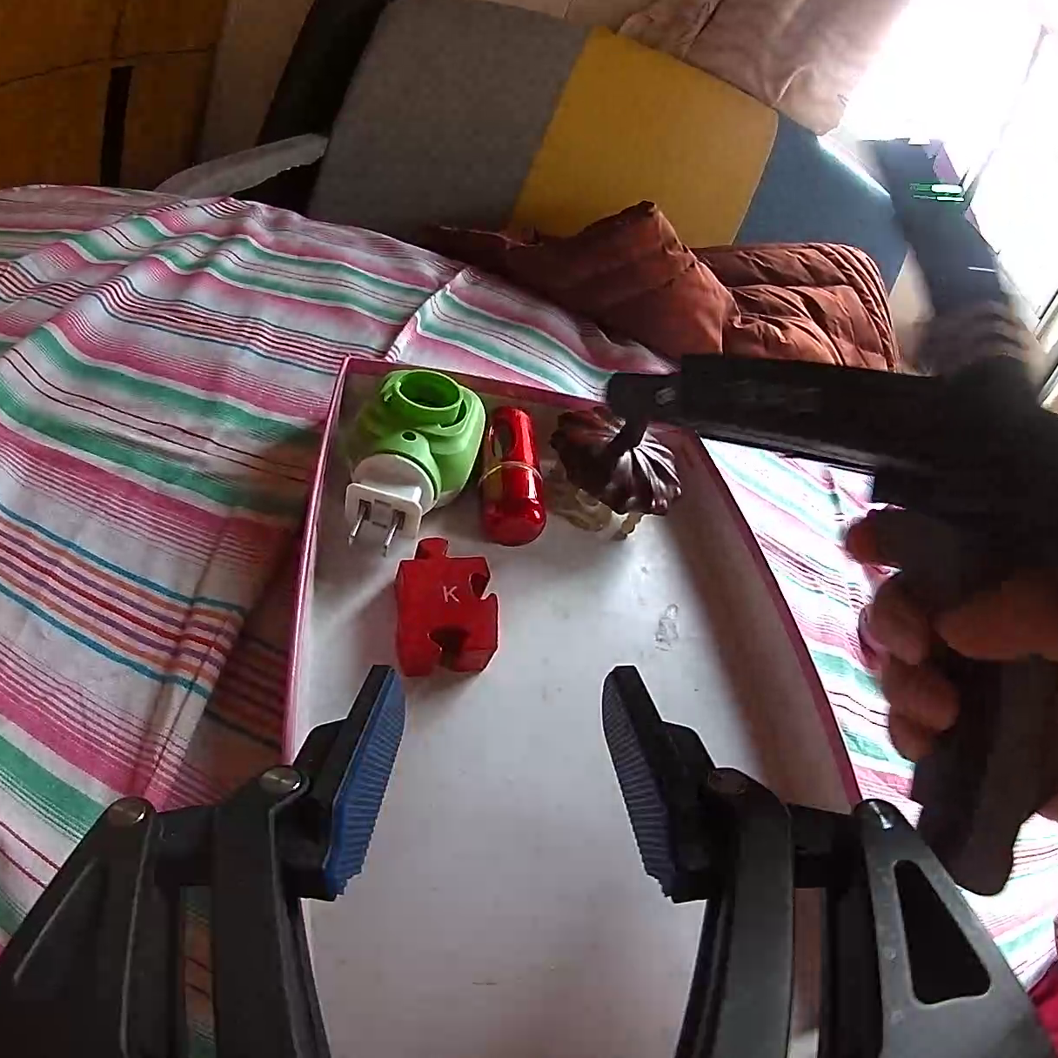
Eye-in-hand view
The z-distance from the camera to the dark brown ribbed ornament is 21.9 centimetres.
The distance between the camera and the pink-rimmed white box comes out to 20.2 centimetres.
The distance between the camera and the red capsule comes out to 20.6 centimetres.
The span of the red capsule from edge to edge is 2.4 centimetres.
